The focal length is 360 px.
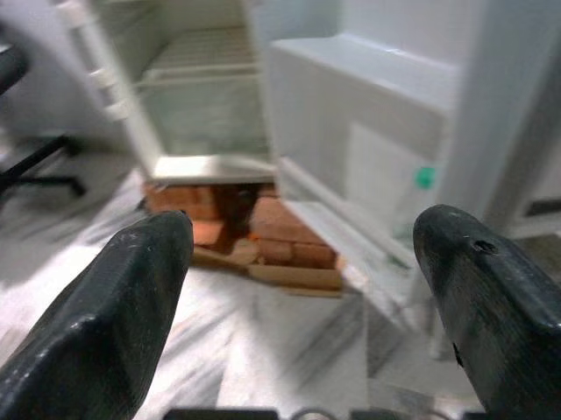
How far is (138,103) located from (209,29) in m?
0.282

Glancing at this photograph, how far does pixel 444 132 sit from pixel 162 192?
0.824 metres

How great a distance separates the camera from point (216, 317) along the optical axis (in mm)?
888

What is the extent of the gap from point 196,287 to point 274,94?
1.950 ft

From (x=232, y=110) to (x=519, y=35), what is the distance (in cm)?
68.6

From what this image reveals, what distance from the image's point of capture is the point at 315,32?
47.3 centimetres

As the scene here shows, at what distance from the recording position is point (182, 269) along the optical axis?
96mm

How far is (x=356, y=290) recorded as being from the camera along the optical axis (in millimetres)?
894

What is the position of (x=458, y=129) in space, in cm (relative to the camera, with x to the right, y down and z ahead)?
(15.2, -6.9, 30.7)

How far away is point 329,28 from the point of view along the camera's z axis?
0.461 meters

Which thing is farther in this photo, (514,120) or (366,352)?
(366,352)

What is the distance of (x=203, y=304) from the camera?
917 millimetres

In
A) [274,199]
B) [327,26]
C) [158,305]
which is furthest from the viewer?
[274,199]

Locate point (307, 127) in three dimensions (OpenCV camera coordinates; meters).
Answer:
(0.039, -0.137, 0.593)

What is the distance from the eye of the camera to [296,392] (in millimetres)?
747

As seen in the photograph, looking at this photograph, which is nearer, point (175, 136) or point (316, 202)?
point (316, 202)

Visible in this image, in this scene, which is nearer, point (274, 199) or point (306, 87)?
point (306, 87)

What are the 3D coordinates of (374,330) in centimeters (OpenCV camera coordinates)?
(21.0, 28.0, 81.8)

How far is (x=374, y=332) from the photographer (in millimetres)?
815

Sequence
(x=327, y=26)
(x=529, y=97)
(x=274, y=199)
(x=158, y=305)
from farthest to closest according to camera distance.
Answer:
(x=274, y=199)
(x=327, y=26)
(x=529, y=97)
(x=158, y=305)

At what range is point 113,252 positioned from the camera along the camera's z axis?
2.77 inches

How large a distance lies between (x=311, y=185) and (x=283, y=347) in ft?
1.360

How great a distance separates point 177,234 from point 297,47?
456 mm
